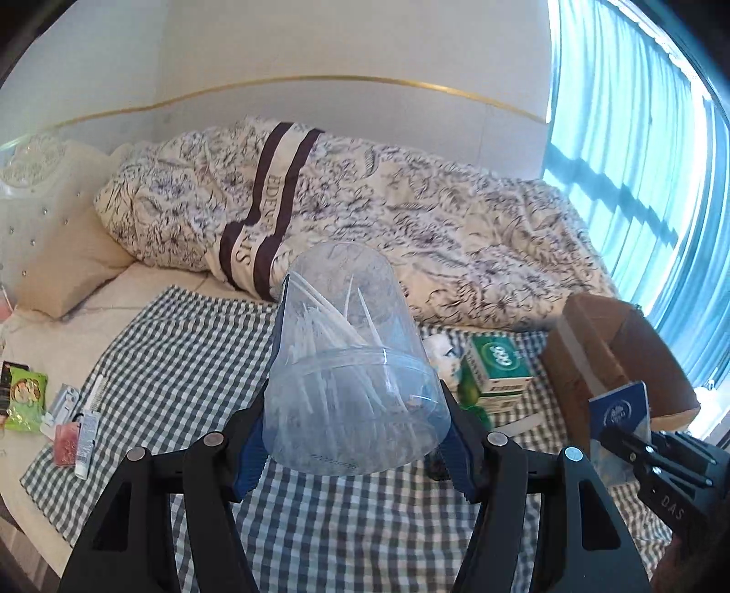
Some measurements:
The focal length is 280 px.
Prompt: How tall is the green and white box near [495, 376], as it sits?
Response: Its top is 7.8 centimetres up.

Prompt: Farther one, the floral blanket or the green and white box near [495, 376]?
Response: the floral blanket

